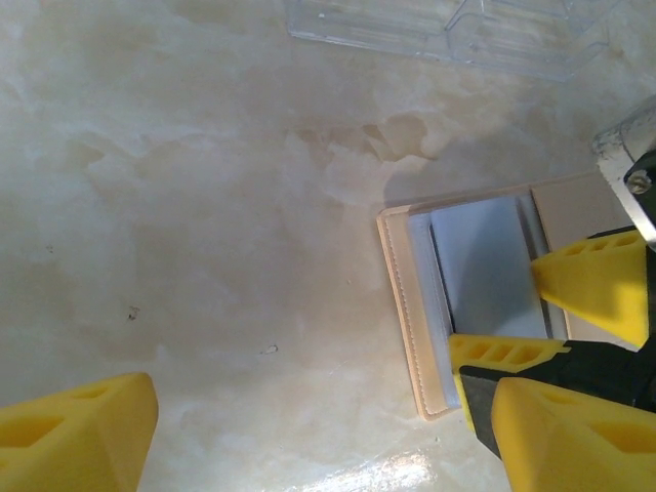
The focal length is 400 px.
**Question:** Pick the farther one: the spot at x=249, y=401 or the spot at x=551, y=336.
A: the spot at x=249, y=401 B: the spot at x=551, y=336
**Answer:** B

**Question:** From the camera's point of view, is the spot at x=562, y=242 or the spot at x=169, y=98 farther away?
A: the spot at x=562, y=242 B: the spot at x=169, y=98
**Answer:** A

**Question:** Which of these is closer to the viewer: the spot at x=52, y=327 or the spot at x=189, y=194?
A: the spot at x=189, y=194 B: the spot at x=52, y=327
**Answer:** B

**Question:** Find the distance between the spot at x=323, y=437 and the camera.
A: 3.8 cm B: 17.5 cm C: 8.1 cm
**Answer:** B

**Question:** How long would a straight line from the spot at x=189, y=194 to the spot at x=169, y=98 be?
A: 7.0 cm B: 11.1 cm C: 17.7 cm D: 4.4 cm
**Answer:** D

